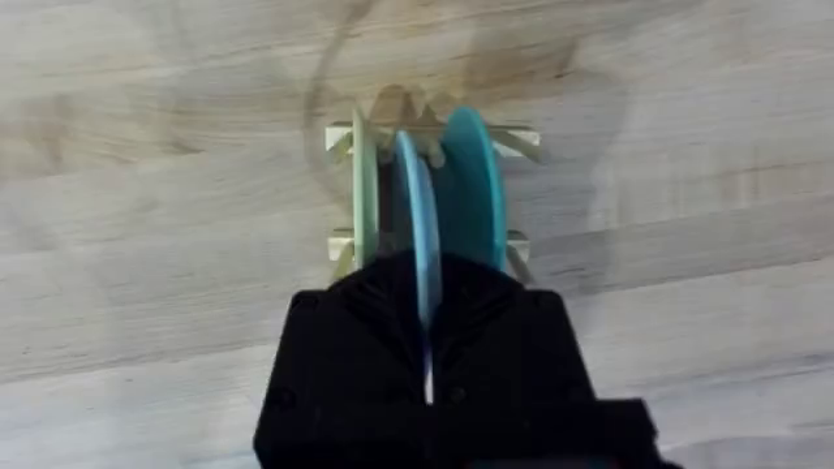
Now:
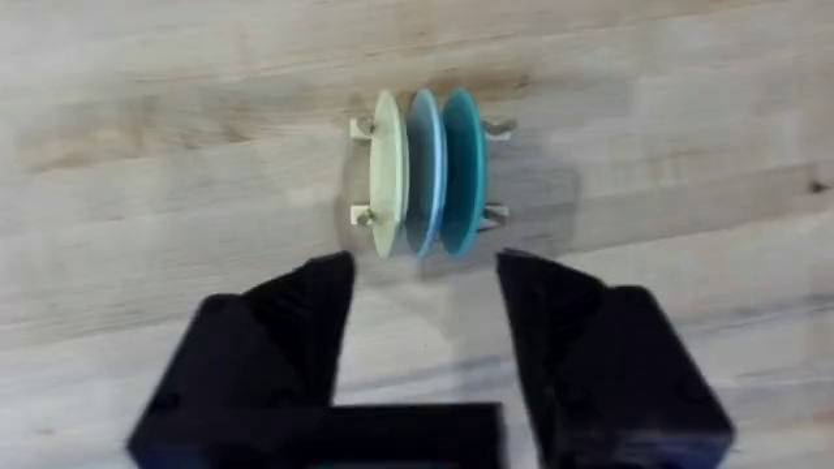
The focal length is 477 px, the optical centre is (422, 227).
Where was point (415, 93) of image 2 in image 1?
[413, 88]
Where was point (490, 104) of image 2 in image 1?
[515, 104]
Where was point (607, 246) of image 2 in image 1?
[655, 282]
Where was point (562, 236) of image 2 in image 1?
[598, 270]
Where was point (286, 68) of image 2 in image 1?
[239, 56]
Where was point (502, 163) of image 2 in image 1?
[526, 180]
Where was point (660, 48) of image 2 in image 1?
[753, 24]
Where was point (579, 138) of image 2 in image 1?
[629, 148]
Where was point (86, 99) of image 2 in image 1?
out of view
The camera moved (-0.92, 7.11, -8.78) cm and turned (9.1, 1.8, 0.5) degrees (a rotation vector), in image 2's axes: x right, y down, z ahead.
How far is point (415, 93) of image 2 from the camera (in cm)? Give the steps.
In image 1: (413, 88)
Lens distortion: small
Without the rotation = (413, 88) rotated by (-9.1, -1.8, -0.5) degrees = (398, 167)
Disparity in y = 167 - 93 = 74 px
Pixels from centre = 167 - 227 = -60 px
Depth = (focal length · move down - pixels from centre · move ahead) / disparity = (477 · 7.11 - (-60) · (-8.78)) / 74 = (3391.47 - 526.8) / 74 = 2864.67 / 74 = 38.7 cm
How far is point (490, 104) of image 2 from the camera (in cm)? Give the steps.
In image 1: (515, 104)
Lens distortion: small
Without the rotation = (515, 104) rotated by (-9.1, -1.8, -0.5) degrees = (496, 182)
Disparity in y = 182 - 104 = 78 px
Pixels from centre = 182 - 227 = -45 px
Depth = (focal length · move down - pixels from centre · move ahead) / disparity = (477 · 7.11 - (-45) · (-8.78)) / 78 = (3391.47 - 395.1) / 78 = 2996.37 / 78 = 38.4 cm
